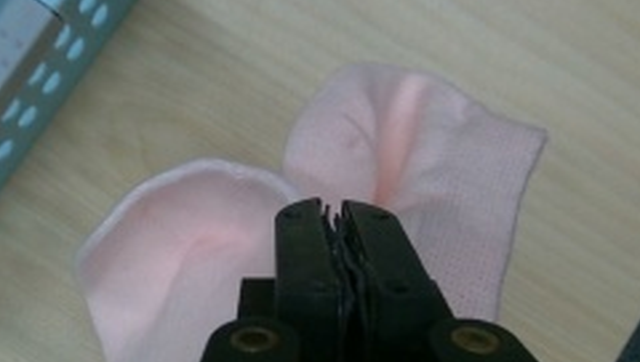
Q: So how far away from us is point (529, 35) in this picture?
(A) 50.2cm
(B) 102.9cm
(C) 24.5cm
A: (C) 24.5cm
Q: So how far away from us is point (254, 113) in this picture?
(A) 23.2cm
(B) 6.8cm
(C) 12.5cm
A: (A) 23.2cm
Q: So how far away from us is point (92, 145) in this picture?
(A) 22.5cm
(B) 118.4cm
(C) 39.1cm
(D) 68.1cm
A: (A) 22.5cm
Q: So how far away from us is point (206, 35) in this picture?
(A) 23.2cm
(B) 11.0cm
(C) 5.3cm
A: (A) 23.2cm
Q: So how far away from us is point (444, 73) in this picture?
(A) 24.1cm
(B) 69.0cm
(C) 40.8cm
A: (A) 24.1cm
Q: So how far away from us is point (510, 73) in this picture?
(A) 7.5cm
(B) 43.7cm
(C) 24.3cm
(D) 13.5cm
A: (C) 24.3cm
